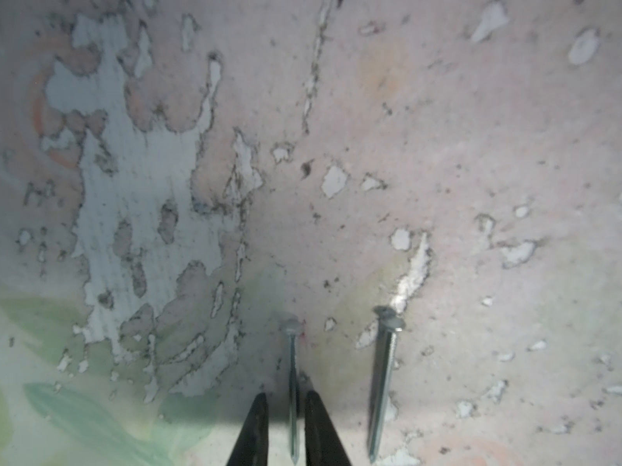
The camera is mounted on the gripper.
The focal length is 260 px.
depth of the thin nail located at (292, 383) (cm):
8.9
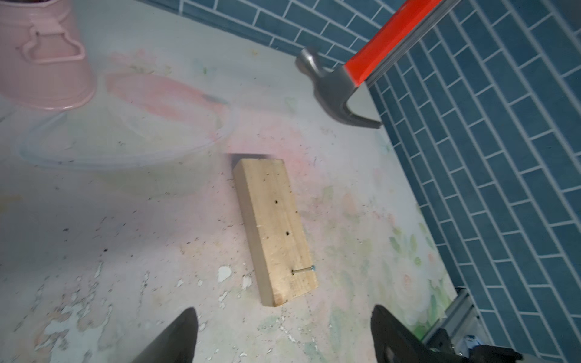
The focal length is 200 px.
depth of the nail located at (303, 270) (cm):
29.8
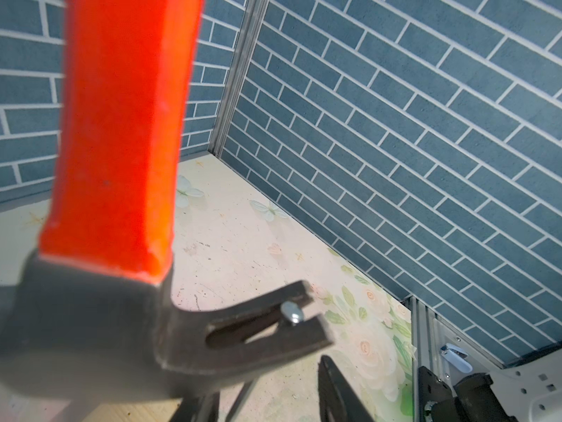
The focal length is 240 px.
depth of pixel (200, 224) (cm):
48.5
